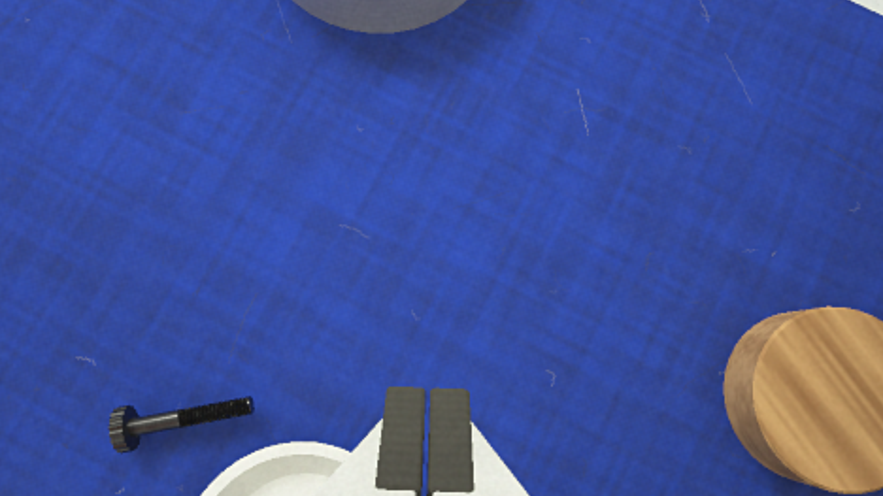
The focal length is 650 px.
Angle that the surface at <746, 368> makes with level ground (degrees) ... 89
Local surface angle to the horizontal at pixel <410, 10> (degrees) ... 90
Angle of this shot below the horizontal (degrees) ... 80
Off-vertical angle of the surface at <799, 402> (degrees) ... 90
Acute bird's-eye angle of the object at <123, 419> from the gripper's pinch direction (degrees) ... 13
